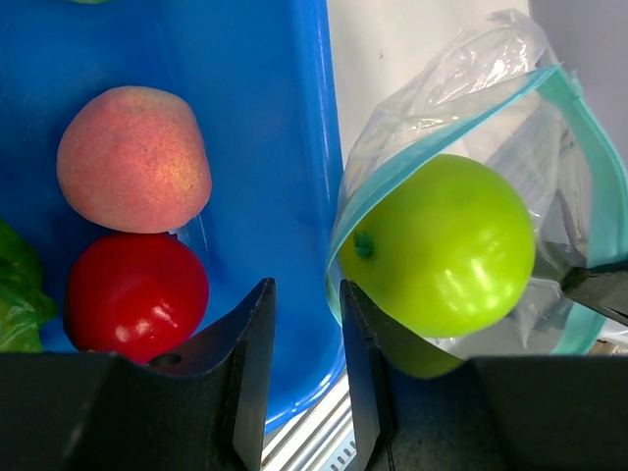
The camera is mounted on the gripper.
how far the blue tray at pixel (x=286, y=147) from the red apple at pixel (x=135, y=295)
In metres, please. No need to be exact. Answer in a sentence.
The segment joining the blue tray at pixel (x=286, y=147) and the red apple at pixel (x=135, y=295) has a length of 0.11 m.
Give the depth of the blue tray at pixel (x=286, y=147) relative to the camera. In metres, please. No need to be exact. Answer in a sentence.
In camera coordinates, the blue tray at pixel (x=286, y=147) has a depth of 0.19 m.
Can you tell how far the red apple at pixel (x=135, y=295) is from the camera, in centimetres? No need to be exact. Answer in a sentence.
Along the camera's viewing axis, the red apple at pixel (x=135, y=295) is 19 cm out.
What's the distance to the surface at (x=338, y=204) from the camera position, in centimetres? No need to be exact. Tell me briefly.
The surface at (x=338, y=204) is at a depth of 18 cm.
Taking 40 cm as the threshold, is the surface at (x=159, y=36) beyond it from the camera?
No.
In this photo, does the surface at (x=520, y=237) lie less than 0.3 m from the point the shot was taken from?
Yes.
